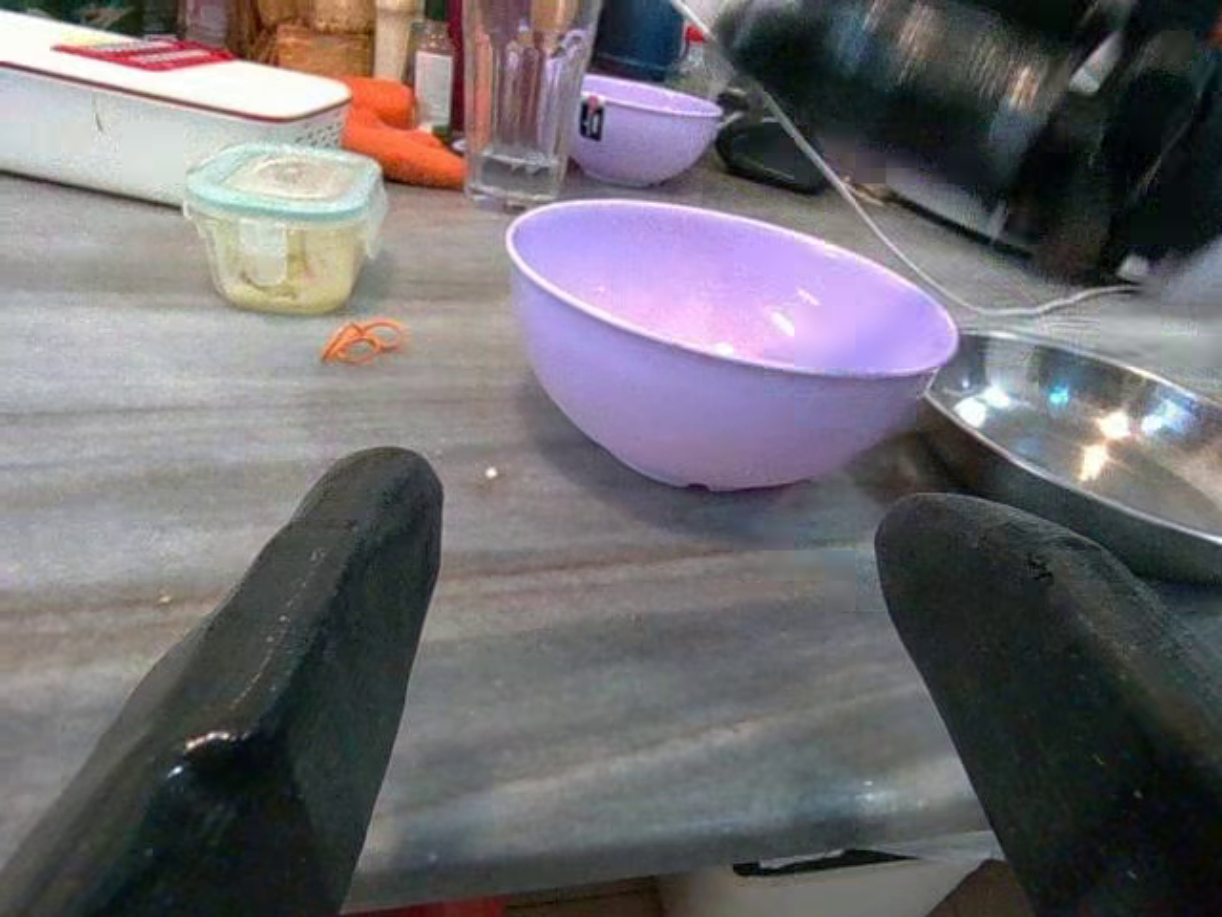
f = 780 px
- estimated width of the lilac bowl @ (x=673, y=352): 4.6 inches
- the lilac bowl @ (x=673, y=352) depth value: 7.5 inches
